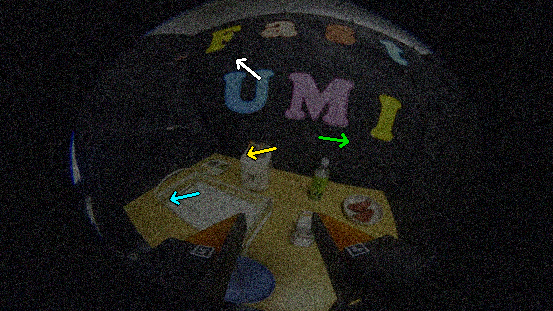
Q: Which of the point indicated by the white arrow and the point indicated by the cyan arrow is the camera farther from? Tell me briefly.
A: The point indicated by the white arrow, it's more distant.
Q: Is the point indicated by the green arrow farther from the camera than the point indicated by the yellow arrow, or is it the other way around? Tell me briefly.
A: It would be the point indicated by the green arrow.
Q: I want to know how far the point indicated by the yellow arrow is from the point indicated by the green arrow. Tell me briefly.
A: Roughly 20.1 inches.
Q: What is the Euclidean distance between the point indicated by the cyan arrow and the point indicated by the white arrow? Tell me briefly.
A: I get 36.2 inches.
